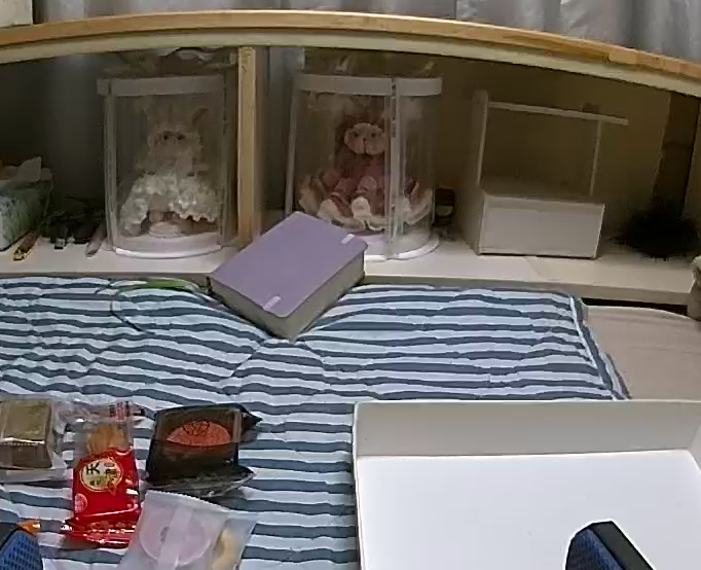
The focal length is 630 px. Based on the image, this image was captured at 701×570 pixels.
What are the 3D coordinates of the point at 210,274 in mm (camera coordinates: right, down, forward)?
(-137, -11, 614)

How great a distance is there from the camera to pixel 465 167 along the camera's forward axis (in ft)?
2.649

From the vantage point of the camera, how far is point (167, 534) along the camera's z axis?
1.148 ft

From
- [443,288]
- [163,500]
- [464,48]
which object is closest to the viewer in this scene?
[163,500]

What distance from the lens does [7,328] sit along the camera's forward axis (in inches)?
21.67

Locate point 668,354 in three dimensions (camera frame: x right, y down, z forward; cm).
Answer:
(35.1, 6.9, 63.6)

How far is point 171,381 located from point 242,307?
4.65 inches

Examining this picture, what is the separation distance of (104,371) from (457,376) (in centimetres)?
30.7

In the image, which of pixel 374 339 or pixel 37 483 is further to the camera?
pixel 374 339

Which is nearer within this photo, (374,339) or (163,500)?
(163,500)

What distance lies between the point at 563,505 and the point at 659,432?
0.400 ft

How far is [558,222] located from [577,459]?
0.379m

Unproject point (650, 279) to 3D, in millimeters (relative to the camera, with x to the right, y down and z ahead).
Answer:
(385, -14, 755)

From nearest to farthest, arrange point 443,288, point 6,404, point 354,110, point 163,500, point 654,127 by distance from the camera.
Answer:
point 163,500 → point 6,404 → point 443,288 → point 354,110 → point 654,127

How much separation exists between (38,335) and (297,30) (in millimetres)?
384

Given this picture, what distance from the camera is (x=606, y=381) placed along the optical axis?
56.9 centimetres

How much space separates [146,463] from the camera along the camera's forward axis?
0.423m

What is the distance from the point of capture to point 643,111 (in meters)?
0.872

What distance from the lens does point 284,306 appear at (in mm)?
582

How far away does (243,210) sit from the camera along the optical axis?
2.140 ft

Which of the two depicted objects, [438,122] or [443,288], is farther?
[438,122]

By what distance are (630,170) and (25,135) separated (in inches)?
36.23

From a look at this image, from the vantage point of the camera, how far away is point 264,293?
594 mm
